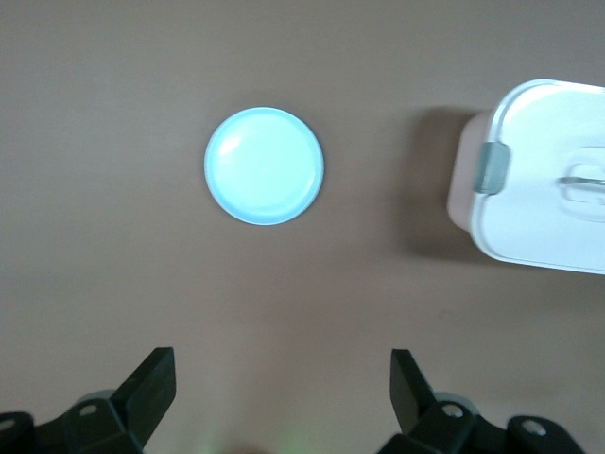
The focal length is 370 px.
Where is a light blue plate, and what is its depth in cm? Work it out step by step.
Location: (263, 163)
Opposite edges: (204, 165), (322, 165)
Apparent size = 322 - 204 = 118 px
Physical size ≈ 18.9 cm
Distance = focal length * physical size / apparent size = 370 * 18.9 / 118 = 59.3 cm
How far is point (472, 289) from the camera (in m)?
0.67
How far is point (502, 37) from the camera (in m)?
0.59
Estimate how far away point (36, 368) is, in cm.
64.5
